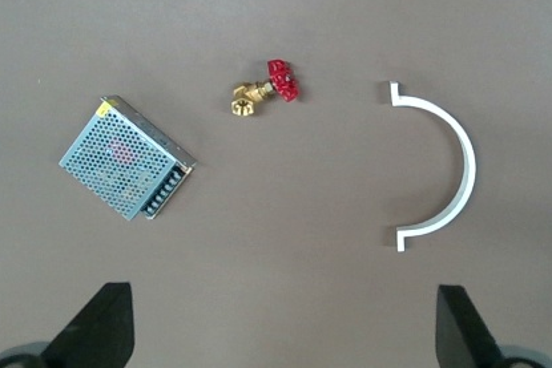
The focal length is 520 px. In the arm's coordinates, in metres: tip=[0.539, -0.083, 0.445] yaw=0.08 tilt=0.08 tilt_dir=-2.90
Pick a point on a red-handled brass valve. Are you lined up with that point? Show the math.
Red-handled brass valve: at (249, 93)
Going straight down, the gripper lands at: (338, 132)
Gap right in the picture ≈ -0.098 m
Gap up in the picture ≈ 0.049 m
Picture right, in the arm's axes = (cos(yaw), sin(yaw)) = (cos(0.08), sin(0.08)) = (0.997, 0.080)
Picture up, in the arm's axes = (-sin(yaw), cos(yaw)) = (-0.080, 0.997)
Move = gap right × picture right + gap up × picture up = -0.098 × (0.997, 0.080) + 0.049 × (-0.080, 0.997) = (-0.102, 0.041) m
Goal = tip + move = (0.539, -0.083) + (-0.102, 0.041) = (0.437, -0.042) m
Length of the move = √((-0.102)² + 0.041²) = 0.110 m
Lined up (within 0.02 m)? 0.110 ≥ 0.02, so no
